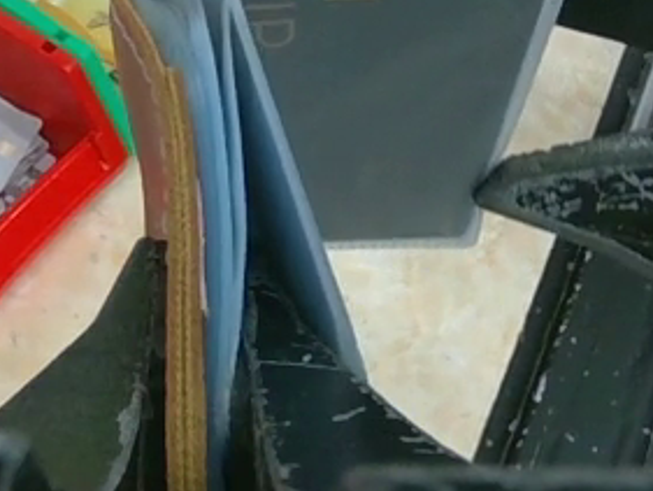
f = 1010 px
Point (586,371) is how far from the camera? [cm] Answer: 57.2 cm.
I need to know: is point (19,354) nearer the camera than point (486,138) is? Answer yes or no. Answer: No.
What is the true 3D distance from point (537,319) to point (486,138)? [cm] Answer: 42.0 cm.
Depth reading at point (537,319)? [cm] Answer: 58.4 cm.
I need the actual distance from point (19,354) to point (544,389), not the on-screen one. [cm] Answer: 27.5 cm.
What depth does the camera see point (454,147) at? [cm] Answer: 17.7 cm.
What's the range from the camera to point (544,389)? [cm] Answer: 56.0 cm.
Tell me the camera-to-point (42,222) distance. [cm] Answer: 48.8 cm.
